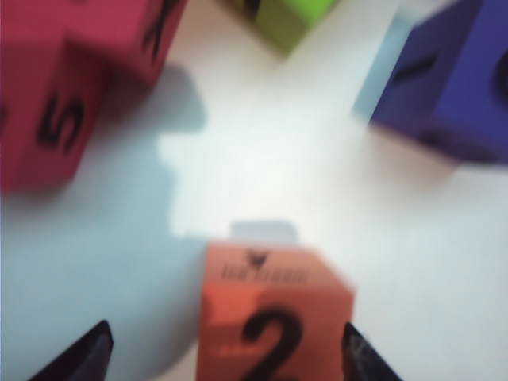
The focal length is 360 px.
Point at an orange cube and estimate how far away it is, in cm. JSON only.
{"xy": [275, 307], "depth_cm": 11.5}
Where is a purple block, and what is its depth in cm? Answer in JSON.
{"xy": [445, 97], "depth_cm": 11.4}
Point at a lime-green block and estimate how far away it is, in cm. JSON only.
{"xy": [284, 20], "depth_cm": 12.3}
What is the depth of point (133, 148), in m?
0.152
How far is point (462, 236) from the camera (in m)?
0.174
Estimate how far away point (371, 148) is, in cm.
16.4
